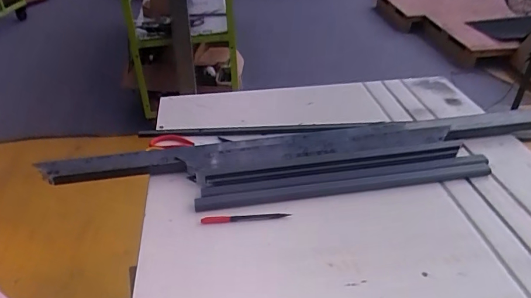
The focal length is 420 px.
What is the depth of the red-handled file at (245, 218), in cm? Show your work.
Edges: (199, 220), (291, 215)
Real size ≈ 16.2 cm
Size in pixels = √((291 − 199)² + (220 − 215)²) = 92 px
Distance from the camera = focal length × real size ÷ size in pixels = 420 × 16.2 ÷ 92 = 74.0 cm
